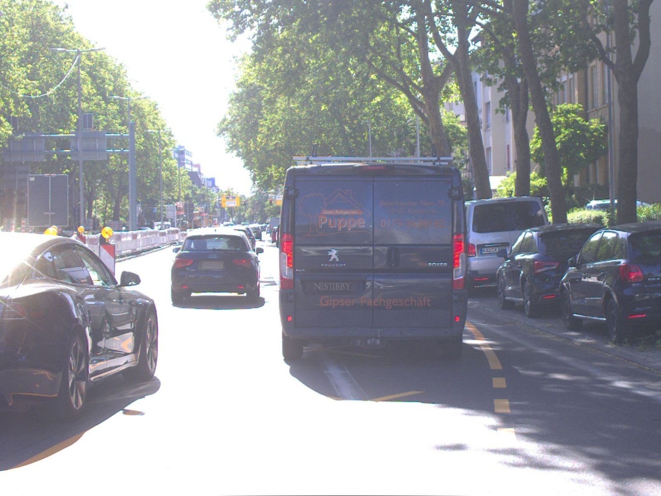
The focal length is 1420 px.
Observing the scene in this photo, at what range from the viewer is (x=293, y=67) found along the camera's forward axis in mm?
54045

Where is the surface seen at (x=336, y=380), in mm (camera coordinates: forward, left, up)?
(13987, -59, -1295)

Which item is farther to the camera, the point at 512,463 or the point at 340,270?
the point at 340,270

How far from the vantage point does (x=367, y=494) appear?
809 cm

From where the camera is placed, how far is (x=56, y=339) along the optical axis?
9887 millimetres

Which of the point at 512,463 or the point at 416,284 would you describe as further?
the point at 416,284

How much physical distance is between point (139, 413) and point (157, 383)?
2190 mm

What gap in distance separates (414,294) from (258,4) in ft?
124

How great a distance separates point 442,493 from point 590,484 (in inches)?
36.8

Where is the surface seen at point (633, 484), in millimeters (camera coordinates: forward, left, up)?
(8292, -1776, -1376)

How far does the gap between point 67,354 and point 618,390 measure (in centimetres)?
528

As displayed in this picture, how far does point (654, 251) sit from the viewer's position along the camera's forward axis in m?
16.9

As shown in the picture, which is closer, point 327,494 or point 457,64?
point 327,494

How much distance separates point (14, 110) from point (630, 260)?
6396cm

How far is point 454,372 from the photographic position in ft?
47.9

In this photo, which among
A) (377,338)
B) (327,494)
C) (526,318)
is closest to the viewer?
(327,494)

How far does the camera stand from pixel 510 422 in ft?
35.3

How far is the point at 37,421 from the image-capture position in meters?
10.2

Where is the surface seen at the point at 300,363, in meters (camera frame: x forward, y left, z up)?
(15.14, 0.32, -1.22)

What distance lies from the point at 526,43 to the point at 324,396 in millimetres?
29969

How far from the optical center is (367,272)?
14.7 metres

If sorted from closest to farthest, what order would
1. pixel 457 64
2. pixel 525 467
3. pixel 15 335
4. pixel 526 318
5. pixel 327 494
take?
1. pixel 327 494
2. pixel 525 467
3. pixel 15 335
4. pixel 526 318
5. pixel 457 64

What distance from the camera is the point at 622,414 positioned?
11.3 m
